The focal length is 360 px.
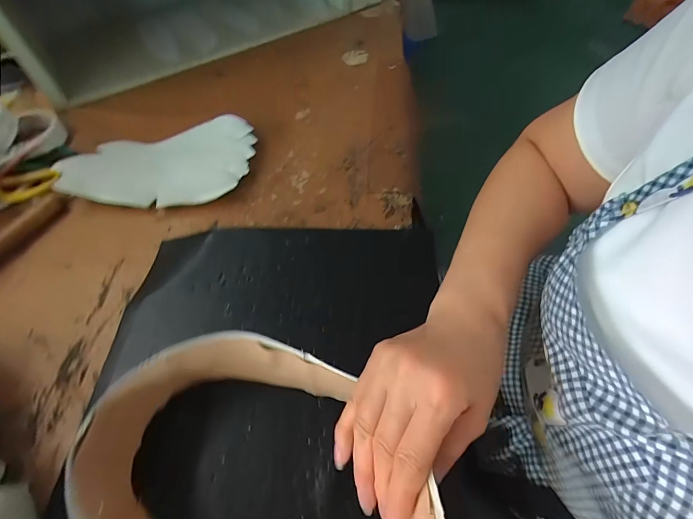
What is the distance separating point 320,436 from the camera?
286 millimetres

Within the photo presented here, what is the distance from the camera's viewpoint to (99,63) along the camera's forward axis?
26.15 inches

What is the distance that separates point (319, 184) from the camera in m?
0.475

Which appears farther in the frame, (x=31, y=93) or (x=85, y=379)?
(x=31, y=93)

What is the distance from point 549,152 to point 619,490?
0.253 meters

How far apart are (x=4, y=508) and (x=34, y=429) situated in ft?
0.260

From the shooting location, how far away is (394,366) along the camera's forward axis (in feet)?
0.705

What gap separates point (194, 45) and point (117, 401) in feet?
2.461

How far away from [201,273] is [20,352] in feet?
0.627

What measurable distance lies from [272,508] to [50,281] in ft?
1.152

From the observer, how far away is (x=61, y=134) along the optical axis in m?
0.533

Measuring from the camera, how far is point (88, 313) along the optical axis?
1.244ft

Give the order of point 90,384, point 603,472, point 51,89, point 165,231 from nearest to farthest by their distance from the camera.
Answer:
point 603,472
point 90,384
point 165,231
point 51,89

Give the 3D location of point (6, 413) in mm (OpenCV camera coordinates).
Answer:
(-305, 138, 320)

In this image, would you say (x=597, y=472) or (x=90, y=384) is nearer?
(x=597, y=472)

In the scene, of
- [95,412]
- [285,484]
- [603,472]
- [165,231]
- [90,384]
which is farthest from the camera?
[165,231]

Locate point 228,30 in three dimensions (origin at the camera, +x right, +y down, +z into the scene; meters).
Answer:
(-0.244, -0.474, 0.737)

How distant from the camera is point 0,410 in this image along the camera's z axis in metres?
0.320

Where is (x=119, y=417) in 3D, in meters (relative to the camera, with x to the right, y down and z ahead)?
(-0.163, 0.114, 0.255)

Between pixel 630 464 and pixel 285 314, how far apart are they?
0.881ft

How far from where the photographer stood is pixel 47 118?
53.5 cm

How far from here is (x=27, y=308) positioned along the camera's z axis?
386 mm

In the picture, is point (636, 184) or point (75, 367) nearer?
point (636, 184)
